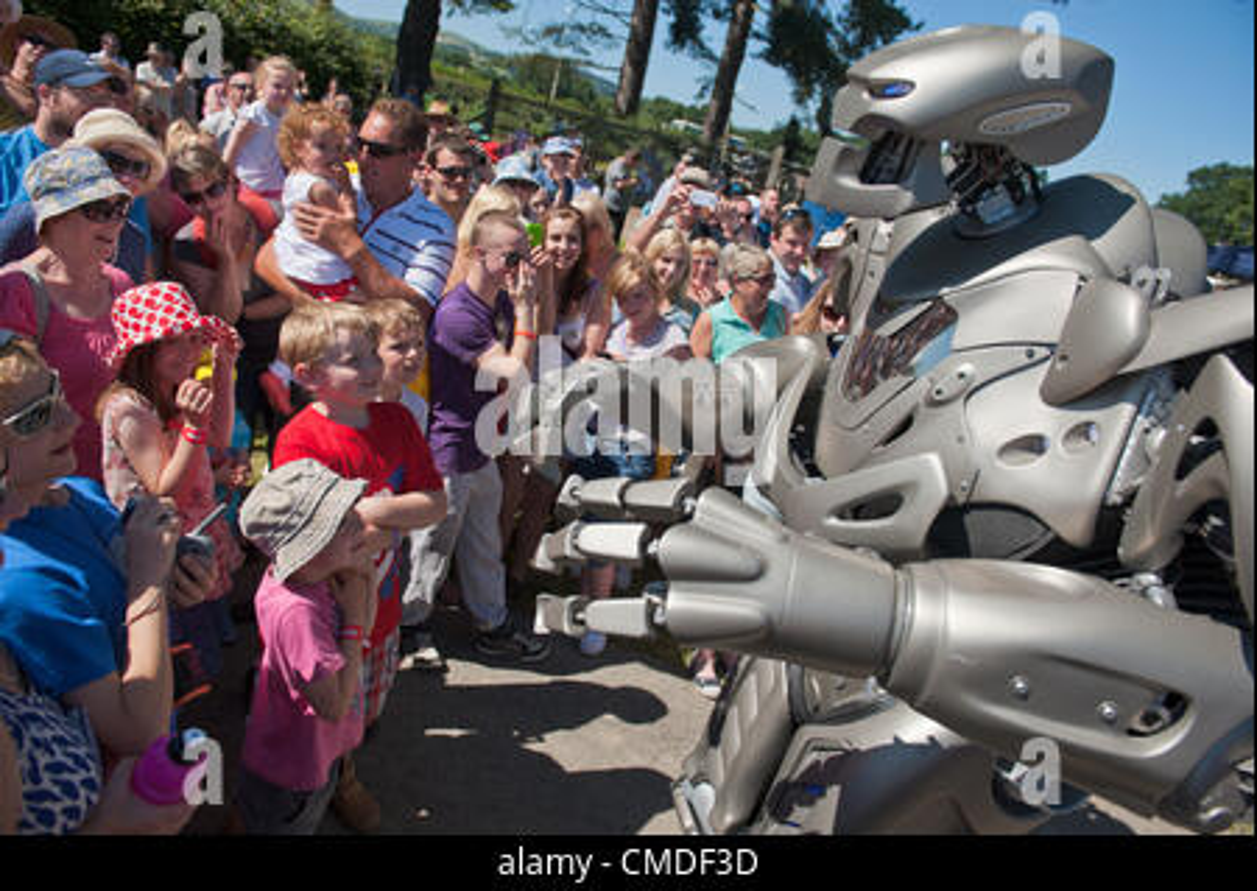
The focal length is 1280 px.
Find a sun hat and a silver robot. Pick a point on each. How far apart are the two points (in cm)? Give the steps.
Sun hat: pixel (160, 319), depth: about 330.0 cm
Silver robot: pixel (967, 487), depth: about 234.0 cm
Difference in the image plane: about 187.6 cm
Depth difference = 330.0 - 234.0 = 96.0 cm
Total distance = sqrt(difference in the image plane^2 + depth difference^2) = sqrt(187.6^2 + 96.0^2) = 210.7 cm
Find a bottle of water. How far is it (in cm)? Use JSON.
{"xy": [166, 769], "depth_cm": 239.1}
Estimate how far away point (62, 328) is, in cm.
331.7
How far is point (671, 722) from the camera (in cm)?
425.7
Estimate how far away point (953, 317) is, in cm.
247.0
